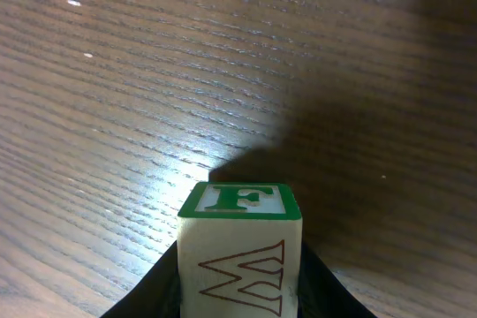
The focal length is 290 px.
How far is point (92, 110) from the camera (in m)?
0.105
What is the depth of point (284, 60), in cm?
8.7
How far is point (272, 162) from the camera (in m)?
0.094
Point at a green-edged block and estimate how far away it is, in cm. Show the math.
Pixel: (218, 200)
Opposite edges: (187, 199), (295, 201)
Apparent size = √((295 − 187)² + (201 − 199)²) = 108 px
Real size ≈ 3.1 cm
Depth = focal length × real size / apparent size = 290 × 3.1 / 108 = 8.3 cm
